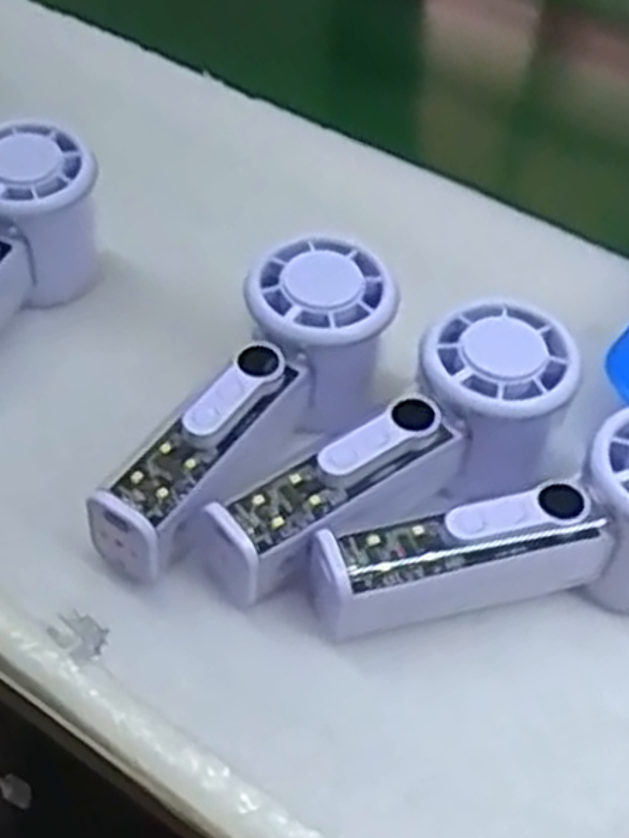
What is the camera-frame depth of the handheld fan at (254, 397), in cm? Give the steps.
Edges: (369, 249), (131, 581)
Physical span across the line of sight: about 15.4 cm
Span in the image = sqrt((369 - 131)^2 + (581 - 249)^2) = 408 px
Focal length: about 1130 px
Depth = focal length * physical span / span in the image = 1130 * 15.4 / 408 = 42.7 cm
